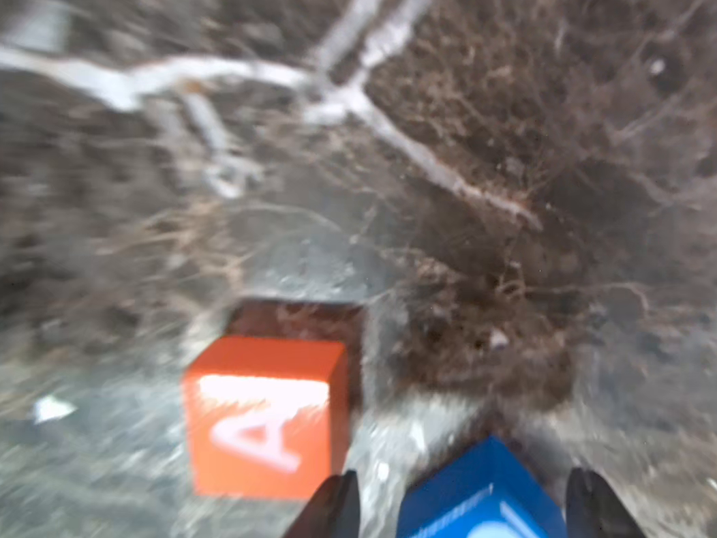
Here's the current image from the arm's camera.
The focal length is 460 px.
Give a pixel on a cube, and its distance along the optical axis in millimetres.
Answer:
(x=264, y=421), 103 mm
Estimate depth: the spot at pixel (x=480, y=120). (in millimetres) Just the number.
Answer:
88
Depth estimate for the spot at pixel (x=665, y=110), please. (in millimetres) Just the number.
Answer:
79
